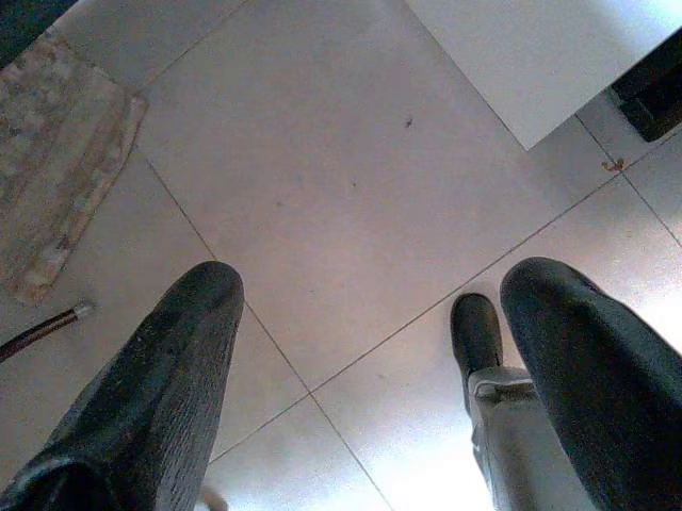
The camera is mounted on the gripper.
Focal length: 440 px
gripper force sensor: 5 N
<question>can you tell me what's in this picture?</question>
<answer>it's a view down past two dark gripper fingers at a light tiled floor, with someone's dark shoe and grey trouser leg, a worn mat, the end of a tube or cable and the corner of something white.</answer>
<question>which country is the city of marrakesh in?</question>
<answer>marrakesh is in morocco.</answer>
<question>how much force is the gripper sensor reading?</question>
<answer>the gripper force sensor reads 5 N.</answer>
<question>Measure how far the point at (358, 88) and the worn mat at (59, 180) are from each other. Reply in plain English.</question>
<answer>The point at (358, 88) and the worn mat at (59, 180) are 53.7 cm apart.</answer>
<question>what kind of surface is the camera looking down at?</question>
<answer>a pale tiled floor</answer>
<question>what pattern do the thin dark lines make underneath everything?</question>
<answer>a grid of large squares</answer>
